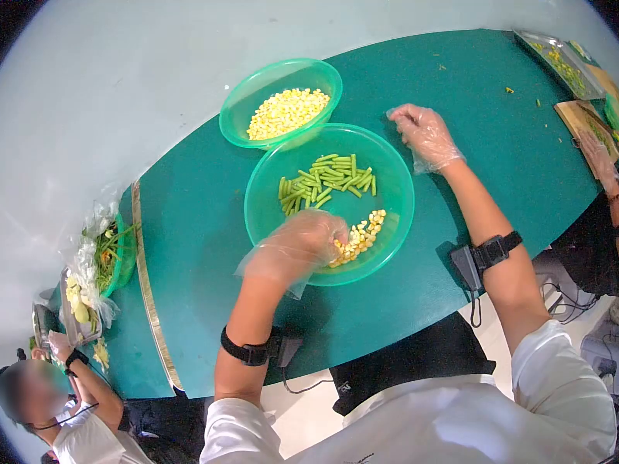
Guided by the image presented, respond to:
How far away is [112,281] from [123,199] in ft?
0.903

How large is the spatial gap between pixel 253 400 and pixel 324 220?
0.921 ft

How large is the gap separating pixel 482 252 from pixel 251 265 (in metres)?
0.309

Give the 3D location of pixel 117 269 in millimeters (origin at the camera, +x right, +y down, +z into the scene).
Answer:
(-439, 76, 406)

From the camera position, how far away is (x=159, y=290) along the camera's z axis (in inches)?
17.82

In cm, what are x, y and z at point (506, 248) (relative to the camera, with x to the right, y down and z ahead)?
(26.8, 1.8, 24.3)

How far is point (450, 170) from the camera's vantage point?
0.302 meters

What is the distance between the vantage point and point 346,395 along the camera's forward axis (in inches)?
15.41

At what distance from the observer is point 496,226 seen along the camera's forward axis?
10.13 inches

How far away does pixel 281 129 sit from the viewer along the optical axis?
1.423 feet

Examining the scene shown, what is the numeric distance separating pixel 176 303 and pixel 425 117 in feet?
1.899

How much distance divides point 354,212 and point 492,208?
0.218 m

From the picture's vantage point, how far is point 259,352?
27.2 cm

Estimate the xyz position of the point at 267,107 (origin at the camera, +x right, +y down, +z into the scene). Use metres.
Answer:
(-0.092, -0.272, 0.462)

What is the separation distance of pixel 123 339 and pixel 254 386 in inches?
18.72

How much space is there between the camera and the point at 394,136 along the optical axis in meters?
0.399

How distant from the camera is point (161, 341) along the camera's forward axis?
42.6 centimetres

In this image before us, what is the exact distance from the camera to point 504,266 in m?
0.245
